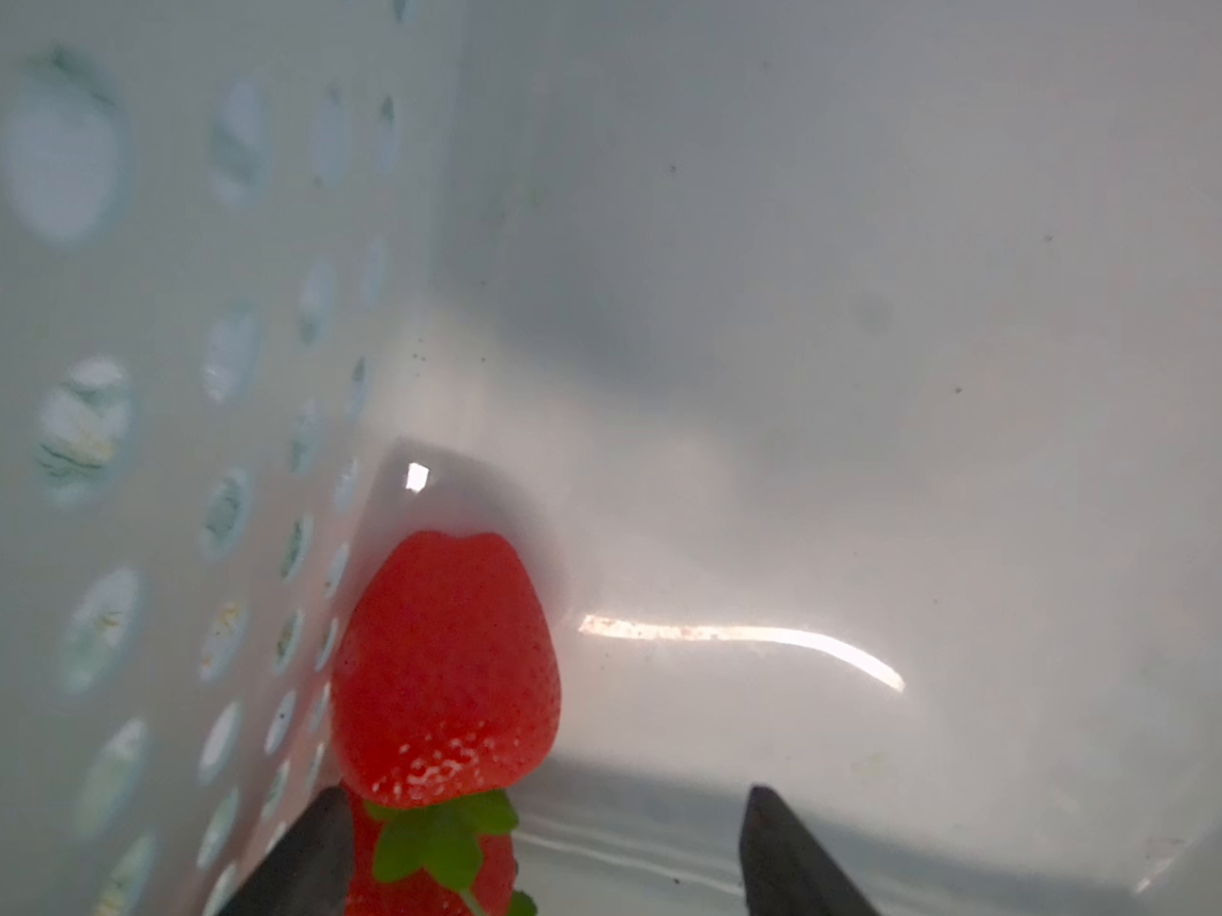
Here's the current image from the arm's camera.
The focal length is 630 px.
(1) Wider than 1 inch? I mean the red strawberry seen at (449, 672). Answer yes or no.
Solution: Yes.
